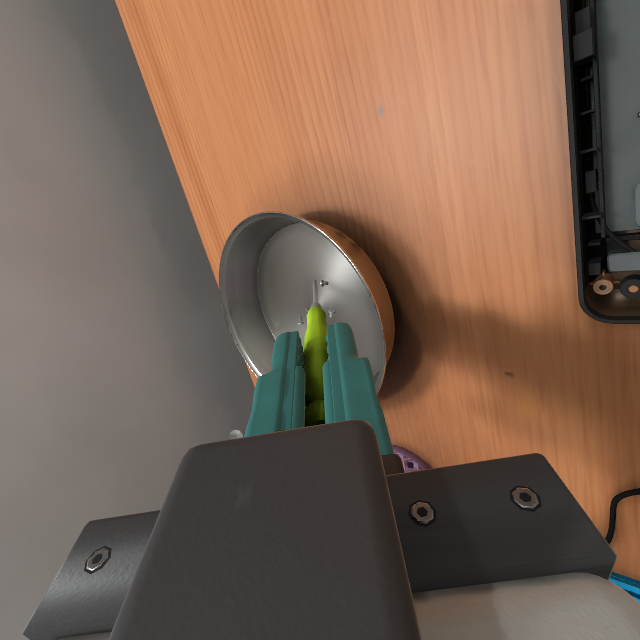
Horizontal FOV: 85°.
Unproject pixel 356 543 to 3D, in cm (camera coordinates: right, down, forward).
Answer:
(0.4, 2.4, 3.8)

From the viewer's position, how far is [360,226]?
0.220 m

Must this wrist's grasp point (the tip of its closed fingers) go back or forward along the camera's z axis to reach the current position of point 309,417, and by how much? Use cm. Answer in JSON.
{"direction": "back", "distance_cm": 4.1}

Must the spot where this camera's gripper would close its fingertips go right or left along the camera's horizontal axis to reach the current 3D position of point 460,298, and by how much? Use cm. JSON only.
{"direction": "right", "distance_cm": 8.0}

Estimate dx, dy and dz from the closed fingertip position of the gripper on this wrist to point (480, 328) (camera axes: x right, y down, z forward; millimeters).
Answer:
(91, -10, 37)

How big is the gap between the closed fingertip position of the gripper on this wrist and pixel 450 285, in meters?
0.091

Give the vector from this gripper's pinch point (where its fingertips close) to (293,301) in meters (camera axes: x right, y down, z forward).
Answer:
(-0.020, -0.030, 0.112)

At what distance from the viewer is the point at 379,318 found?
0.184 m

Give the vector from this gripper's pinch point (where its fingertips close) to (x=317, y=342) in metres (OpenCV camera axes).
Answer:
(0.000, -0.005, -0.001)

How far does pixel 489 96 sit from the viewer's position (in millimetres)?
153

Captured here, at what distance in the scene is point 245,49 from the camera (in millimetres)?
225

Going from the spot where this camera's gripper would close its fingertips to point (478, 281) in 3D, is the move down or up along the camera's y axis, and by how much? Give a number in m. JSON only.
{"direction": "up", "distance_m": 0.036}

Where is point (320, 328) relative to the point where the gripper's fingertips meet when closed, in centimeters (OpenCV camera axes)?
(0.1, -1.1, 1.0)

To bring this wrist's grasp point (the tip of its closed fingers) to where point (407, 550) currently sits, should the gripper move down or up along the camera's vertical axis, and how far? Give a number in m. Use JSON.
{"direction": "down", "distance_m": 0.022}

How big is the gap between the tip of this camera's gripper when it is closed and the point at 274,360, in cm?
2.9

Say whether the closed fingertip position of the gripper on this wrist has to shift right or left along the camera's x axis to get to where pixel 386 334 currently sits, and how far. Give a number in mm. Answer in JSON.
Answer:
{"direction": "right", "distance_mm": 39}

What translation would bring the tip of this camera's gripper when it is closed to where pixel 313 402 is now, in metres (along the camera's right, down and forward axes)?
(-0.002, 0.014, -0.036)

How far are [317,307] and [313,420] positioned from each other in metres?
0.086
